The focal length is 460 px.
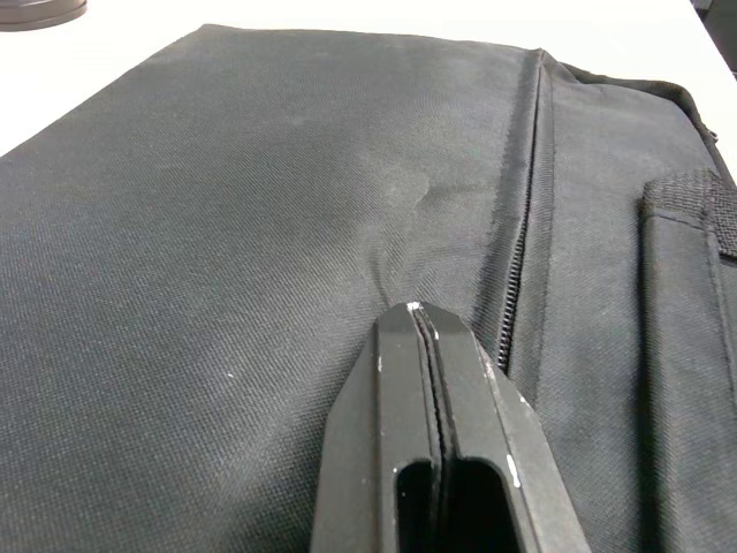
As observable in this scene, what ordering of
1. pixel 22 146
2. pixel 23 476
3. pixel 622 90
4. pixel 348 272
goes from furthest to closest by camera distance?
1. pixel 622 90
2. pixel 22 146
3. pixel 348 272
4. pixel 23 476

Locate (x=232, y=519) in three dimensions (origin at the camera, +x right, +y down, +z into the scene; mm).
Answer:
(-21, 38, 70)

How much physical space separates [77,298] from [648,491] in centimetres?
12.1

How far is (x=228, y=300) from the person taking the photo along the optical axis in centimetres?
9.7

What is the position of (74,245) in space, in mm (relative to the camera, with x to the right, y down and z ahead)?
(-73, -7, 110)

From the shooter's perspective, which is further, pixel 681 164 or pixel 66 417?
pixel 681 164

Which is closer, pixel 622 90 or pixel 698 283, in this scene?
pixel 698 283

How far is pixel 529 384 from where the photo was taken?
0.091 metres

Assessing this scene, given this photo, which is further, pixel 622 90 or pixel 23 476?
pixel 622 90

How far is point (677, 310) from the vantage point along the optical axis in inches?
4.32

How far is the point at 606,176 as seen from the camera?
6.21 inches

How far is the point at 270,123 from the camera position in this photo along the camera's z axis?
15.3 centimetres

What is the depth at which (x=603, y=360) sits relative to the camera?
0.101 metres

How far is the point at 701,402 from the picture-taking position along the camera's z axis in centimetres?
9.1

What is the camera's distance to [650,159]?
0.555 feet

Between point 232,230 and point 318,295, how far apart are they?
3.1 cm

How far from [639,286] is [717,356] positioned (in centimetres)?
2.6

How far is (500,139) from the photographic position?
0.521ft

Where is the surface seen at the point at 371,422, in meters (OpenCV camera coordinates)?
(0.000, 0.021, 0.063)

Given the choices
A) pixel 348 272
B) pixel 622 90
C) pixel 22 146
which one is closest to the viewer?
pixel 348 272

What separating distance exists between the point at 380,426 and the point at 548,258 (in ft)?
0.254

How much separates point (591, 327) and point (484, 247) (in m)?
0.033
